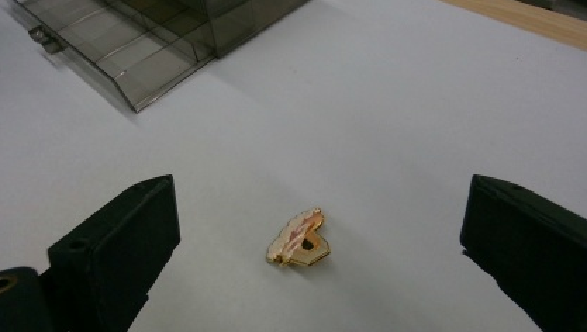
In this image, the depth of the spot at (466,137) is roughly 20.0 centimeters.
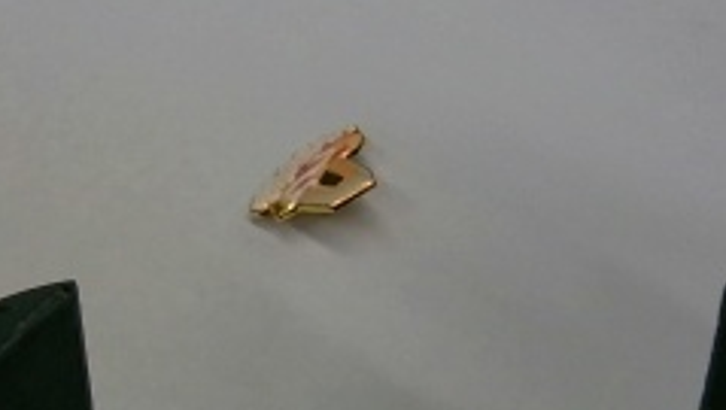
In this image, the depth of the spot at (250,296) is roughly 15.4 centimeters.
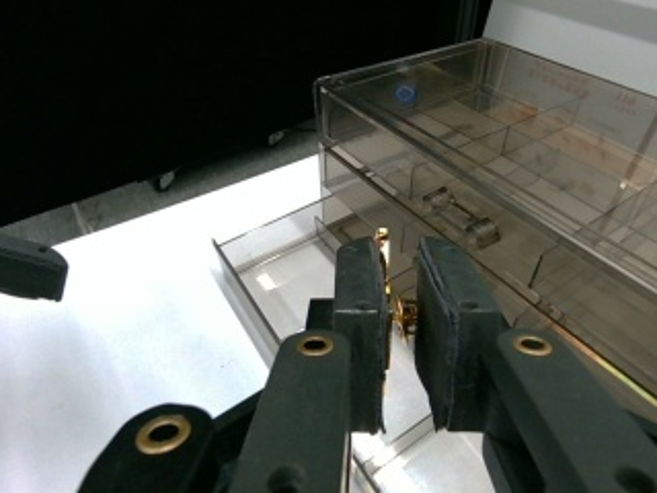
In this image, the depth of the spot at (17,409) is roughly 22.2 centimeters.
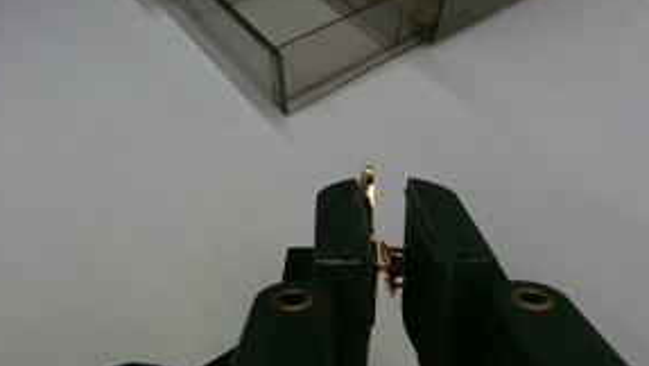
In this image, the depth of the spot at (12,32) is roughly 22.2 centimeters.
